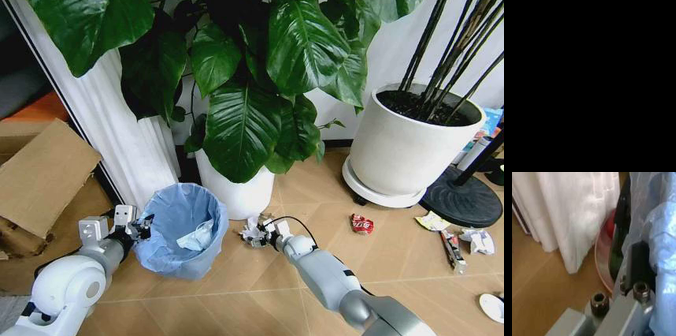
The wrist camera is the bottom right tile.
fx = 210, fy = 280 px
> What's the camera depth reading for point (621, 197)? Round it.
~14 in
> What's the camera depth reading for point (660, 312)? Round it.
~3 in
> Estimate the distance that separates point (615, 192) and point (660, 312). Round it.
~18 in
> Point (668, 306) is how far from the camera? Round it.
~3 in
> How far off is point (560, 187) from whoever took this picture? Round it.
~15 in
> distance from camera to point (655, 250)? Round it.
~4 in
